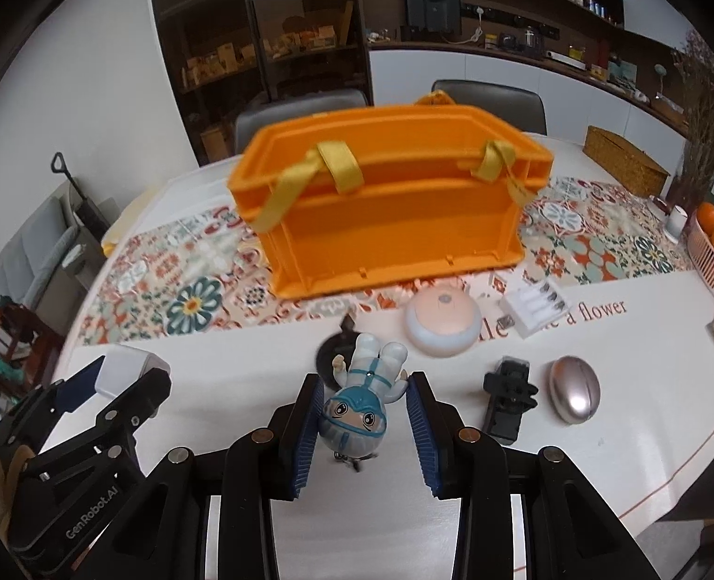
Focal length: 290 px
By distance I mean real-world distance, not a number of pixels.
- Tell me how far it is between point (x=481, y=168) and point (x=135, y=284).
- roughly 51.0 cm
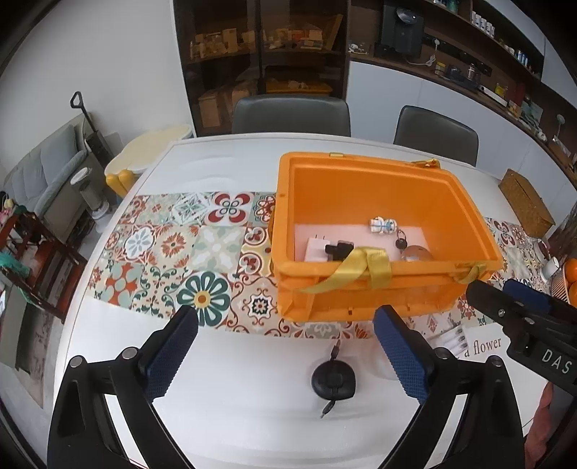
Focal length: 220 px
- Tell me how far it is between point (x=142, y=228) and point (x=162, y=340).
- roughly 43.4 cm
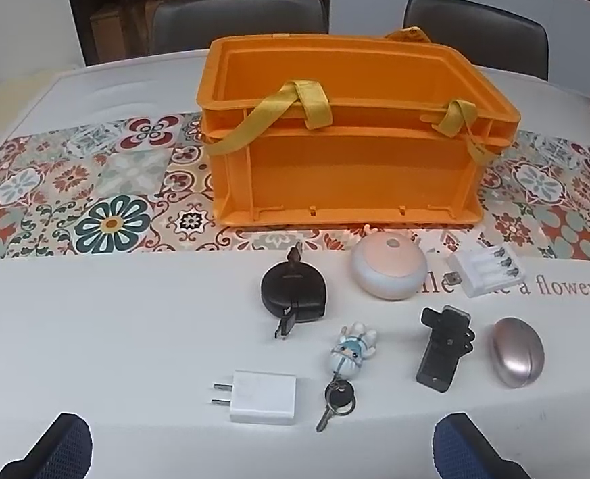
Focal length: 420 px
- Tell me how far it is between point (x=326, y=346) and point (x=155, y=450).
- roughly 16.1 cm
